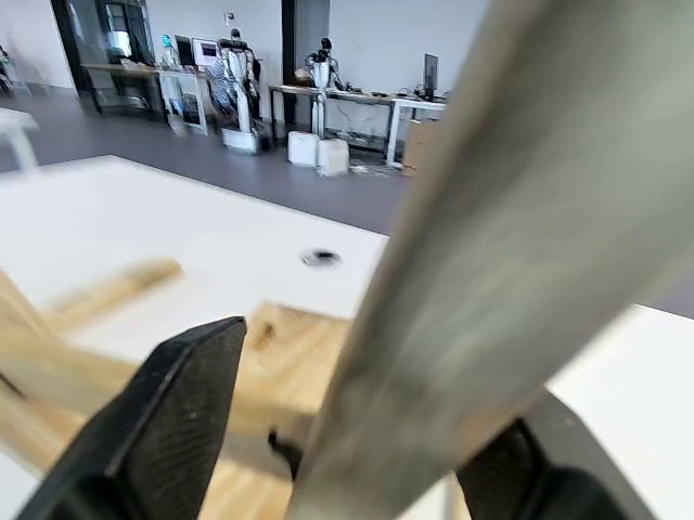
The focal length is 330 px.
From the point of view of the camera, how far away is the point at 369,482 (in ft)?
0.229

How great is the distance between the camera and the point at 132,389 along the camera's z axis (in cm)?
6.1

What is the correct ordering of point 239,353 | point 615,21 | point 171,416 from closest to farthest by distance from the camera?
point 615,21, point 171,416, point 239,353

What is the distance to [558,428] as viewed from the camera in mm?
56

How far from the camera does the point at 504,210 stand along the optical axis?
0.044m

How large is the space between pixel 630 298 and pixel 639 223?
10mm

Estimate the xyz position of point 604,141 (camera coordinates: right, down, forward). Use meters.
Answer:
(0.033, -0.018, 0.042)

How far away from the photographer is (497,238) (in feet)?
0.148

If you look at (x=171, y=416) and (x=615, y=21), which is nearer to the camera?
(x=615, y=21)

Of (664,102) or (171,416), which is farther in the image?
(171,416)

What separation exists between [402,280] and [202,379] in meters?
0.050

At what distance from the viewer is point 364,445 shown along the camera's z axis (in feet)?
0.215

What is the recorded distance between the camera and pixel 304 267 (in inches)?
15.61

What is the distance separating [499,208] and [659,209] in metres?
0.020

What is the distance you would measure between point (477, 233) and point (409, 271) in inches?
0.42

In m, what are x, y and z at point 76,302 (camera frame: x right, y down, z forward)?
(-0.254, 0.016, 0.313)

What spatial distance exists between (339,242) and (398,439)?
1.315 feet

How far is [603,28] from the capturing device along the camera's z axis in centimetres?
3.7

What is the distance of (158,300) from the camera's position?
330mm

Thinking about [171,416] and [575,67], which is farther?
[171,416]

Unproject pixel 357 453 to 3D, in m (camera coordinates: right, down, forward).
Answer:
(0.003, 0.034, 0.067)

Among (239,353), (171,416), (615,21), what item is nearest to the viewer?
(615,21)
